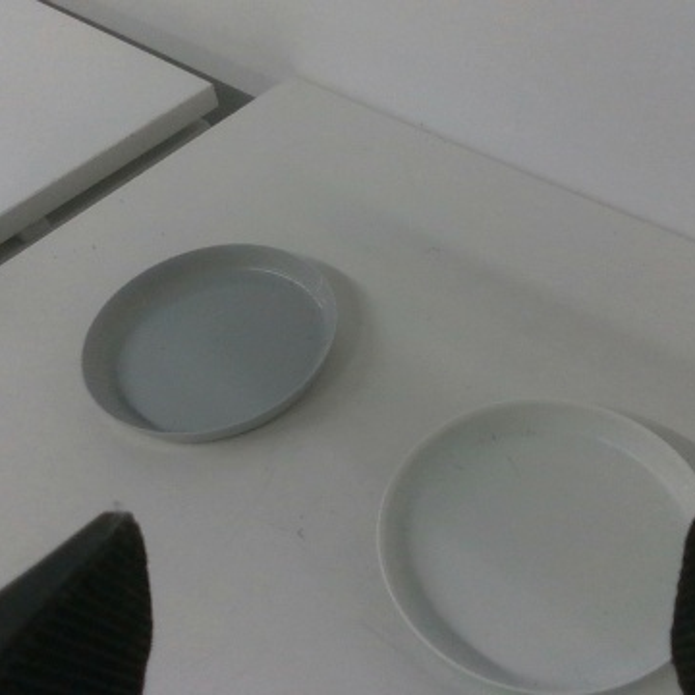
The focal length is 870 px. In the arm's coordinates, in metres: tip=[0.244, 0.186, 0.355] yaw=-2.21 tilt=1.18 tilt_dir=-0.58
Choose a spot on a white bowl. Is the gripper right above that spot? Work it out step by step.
White bowl: at (541, 541)
Where the gripper would land: below the picture
Error right in the picture ≈ 0.051 m
Error up in the picture ≈ 0.226 m
Picture right, in the arm's axes = (cos(yaw), sin(yaw)) = (cos(-2.21), sin(-2.21)) = (-0.597, -0.803)
Picture up, in the arm's axes = (-sin(yaw), cos(yaw)) = (0.803, -0.597)
Move = error right × picture right + error up × picture up = 0.051 × (-0.597, -0.803) + 0.226 × (0.803, -0.597) = (0.151, -0.176) m
Target = tip + move = (0.244, 0.186) + (0.151, -0.176) = (0.395, 0.010) m
Length of the move = √(0.151² + (-0.176)²) = 0.232 m
Lined up (within 0.02 m)? 0.232 ≥ 0.02, so no
